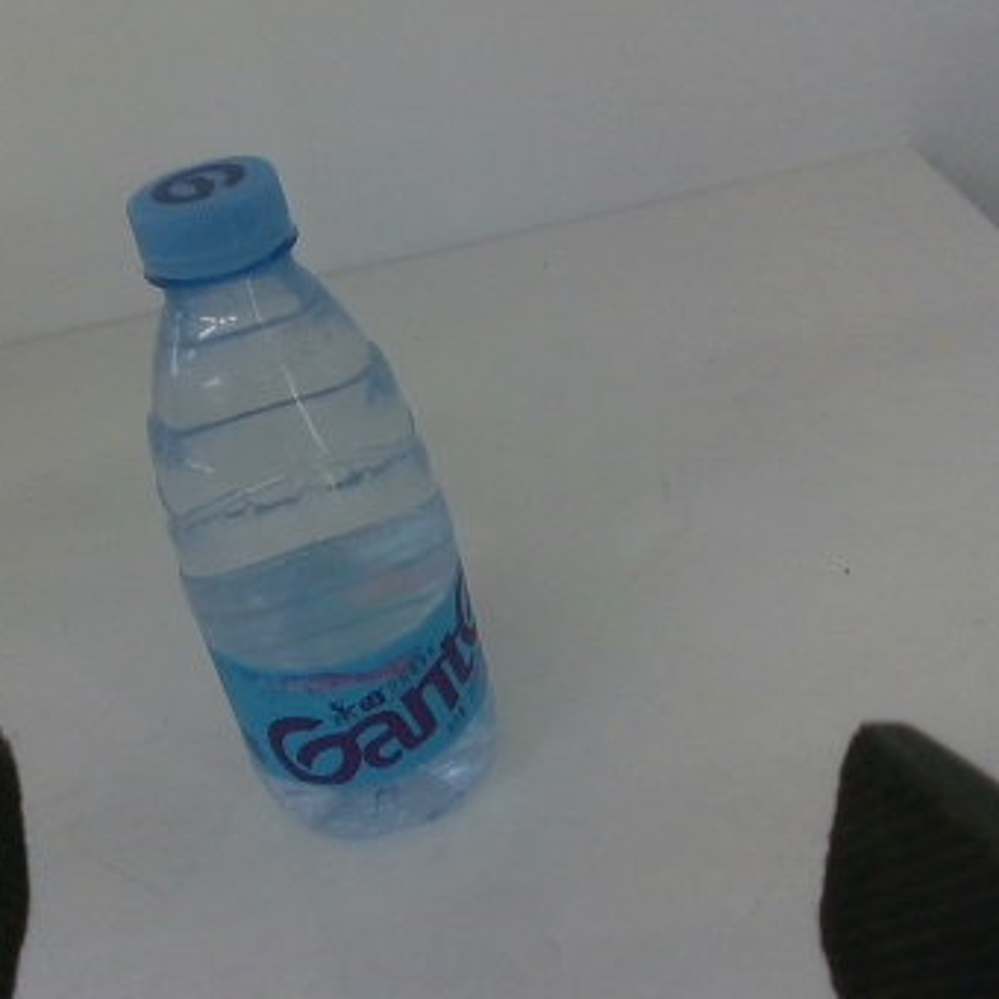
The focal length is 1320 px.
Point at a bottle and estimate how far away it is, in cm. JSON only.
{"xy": [301, 495], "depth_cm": 28.1}
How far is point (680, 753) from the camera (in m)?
0.329
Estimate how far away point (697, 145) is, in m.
0.615
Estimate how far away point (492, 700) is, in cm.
33.5
